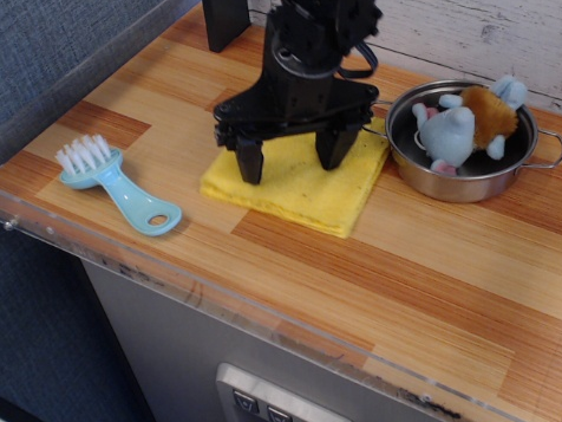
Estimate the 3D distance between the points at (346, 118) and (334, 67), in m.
0.06
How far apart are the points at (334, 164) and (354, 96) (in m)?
0.06
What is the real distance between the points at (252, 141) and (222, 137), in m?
0.02
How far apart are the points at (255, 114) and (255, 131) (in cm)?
1.8
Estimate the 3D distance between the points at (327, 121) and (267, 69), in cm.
5.0
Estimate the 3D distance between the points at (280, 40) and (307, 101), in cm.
4.2
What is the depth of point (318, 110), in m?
0.43
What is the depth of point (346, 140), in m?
0.47
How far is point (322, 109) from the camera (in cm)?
43.6
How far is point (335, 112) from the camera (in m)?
0.46
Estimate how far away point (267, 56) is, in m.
0.43
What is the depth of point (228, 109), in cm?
42.2
